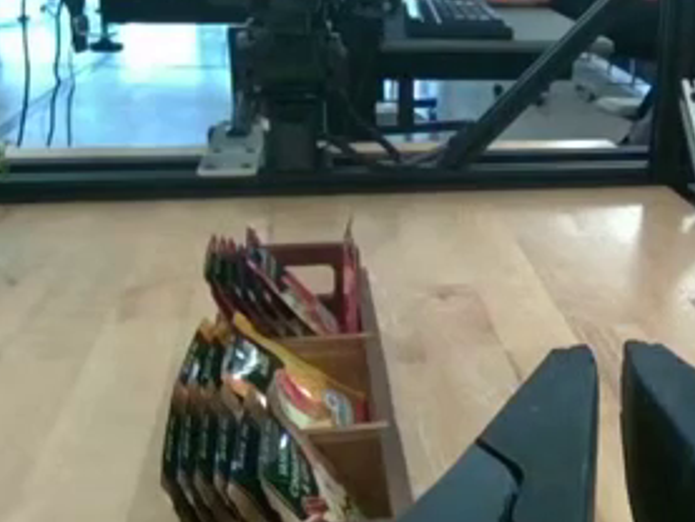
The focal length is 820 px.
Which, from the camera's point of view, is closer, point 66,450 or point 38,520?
point 38,520

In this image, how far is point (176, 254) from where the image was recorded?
0.635 meters

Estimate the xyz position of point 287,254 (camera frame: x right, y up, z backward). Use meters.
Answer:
(-0.030, 0.004, -0.460)

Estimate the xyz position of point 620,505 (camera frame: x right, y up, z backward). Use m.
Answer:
(0.120, -0.109, -0.347)

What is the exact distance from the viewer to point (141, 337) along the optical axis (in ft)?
1.708

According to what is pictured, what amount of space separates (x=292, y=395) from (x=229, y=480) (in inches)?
3.20

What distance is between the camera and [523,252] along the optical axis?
24.18 inches

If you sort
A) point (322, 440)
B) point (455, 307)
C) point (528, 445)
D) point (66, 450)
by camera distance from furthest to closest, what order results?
point (455, 307) → point (66, 450) → point (322, 440) → point (528, 445)

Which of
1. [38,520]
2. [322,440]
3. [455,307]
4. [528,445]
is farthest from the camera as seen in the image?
[455,307]

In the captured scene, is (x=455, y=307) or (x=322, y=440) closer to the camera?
(x=322, y=440)

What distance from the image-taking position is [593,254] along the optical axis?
604mm

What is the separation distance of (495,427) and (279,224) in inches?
24.26

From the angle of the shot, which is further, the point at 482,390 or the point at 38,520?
the point at 482,390

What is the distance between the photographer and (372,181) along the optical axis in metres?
0.752

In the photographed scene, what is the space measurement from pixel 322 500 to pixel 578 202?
49.0 centimetres

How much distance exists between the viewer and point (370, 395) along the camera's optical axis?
37.8 cm

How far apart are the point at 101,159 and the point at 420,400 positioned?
0.483 meters

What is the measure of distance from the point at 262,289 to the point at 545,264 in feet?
0.880

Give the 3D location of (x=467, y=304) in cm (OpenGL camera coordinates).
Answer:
(8.1, -2.9, -53.7)

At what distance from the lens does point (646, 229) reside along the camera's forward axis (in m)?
0.650

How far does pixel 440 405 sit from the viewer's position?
0.432 meters

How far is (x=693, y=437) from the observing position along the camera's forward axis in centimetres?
7.2

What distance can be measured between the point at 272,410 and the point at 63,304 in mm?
283
